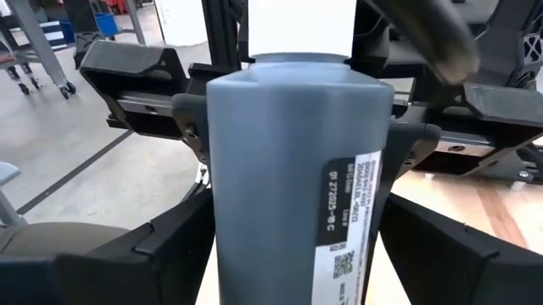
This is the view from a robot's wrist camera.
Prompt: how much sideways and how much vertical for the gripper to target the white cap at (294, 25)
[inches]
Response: 0.2 to the left and 2.4 up

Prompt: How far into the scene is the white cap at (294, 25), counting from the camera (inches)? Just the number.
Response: 2.8

